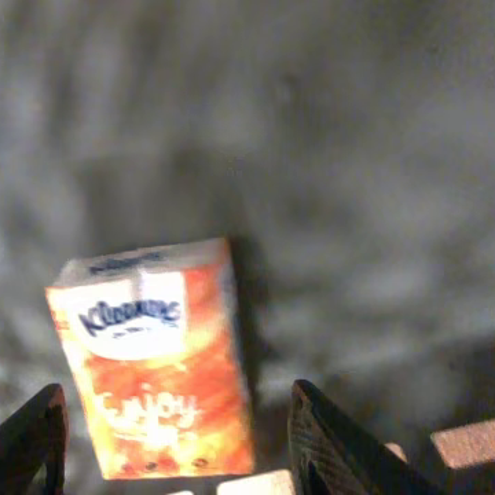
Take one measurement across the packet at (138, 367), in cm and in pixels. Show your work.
Physical size ~ 4.9 cm
Edges: (73, 376), (236, 355)
Size in the image = sqrt((236 - 73)**2 + (376 - 355)**2) = 164 px
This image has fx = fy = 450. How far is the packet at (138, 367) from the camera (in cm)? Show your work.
Distance from the camera = focal length * physical size / size in the image = 450 * 4.9 / 164 = 13.4 cm
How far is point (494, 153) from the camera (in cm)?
12.5
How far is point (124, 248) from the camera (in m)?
0.150
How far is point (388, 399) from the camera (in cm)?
15.2
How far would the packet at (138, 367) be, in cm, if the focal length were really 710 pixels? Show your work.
Distance from the camera = focal length * physical size / size in the image = 710 * 4.9 / 164 = 21.2 cm
